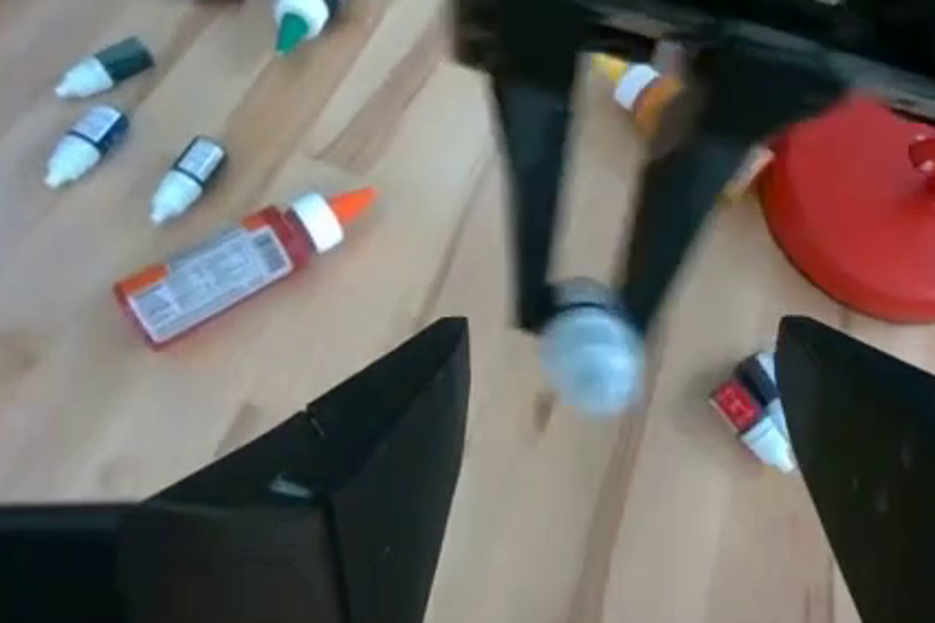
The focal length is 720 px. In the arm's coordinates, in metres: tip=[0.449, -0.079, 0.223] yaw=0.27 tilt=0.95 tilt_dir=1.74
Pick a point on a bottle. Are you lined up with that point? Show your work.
Bottle: pixel (170, 296)
Where the gripper would land if it went straight down: (518, 577)
Offset right in the picture ≈ -0.156 m
Offset up in the picture ≈ 0.098 m
Picture right, in the arm's axes = (cos(yaw), sin(yaw)) = (cos(0.27), sin(0.27)) = (0.964, 0.267)
Picture up, in the arm's axes = (-sin(yaw), cos(yaw)) = (-0.267, 0.964)
Move = offset right * picture right + offset up * picture up = -0.156 * (0.964, 0.267) + 0.098 * (-0.267, 0.964) = (-0.177, 0.053) m
New position = tip + move = (0.449, -0.079) + (-0.177, 0.053) = (0.272, -0.026) m
Distance to move = sqrt((-0.177)^2 + 0.053^2) = 0.185 m
Lined up (within 0.02 m)? 0.185 >= 0.02, so no
